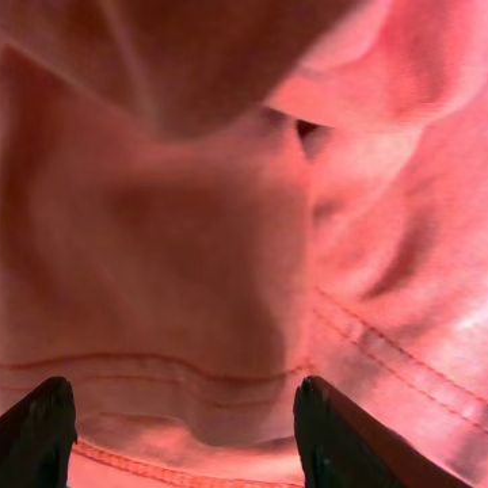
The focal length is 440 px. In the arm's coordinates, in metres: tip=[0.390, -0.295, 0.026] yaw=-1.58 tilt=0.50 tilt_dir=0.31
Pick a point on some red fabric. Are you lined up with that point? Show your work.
Red fabric: at (111, 237)
Going straight down, the gripper lands at: (196, 374)
Offset right in the image ≈ -0.022 m
Offset up in the image ≈ 0.036 m
Image right, in the arm's axes = (cos(yaw), sin(yaw)) = (cos(-1.58), sin(-1.58)) = (-0.009, -1.000)
Image up, in the arm's axes = (-sin(yaw), cos(yaw)) = (1.000, -0.009)
Move = offset right × image right + offset up × image up = -0.022 × (-0.009, -1.000) + 0.036 × (1.000, -0.009) = (0.036, 0.022) m
Target = tip + move = (0.390, -0.295) + (0.036, 0.022) = (0.426, -0.273) m
Length of the move = √(0.036² + 0.022²) = 0.042 m
Lined up (within 0.02 m)? 0.042 ≥ 0.02, so no
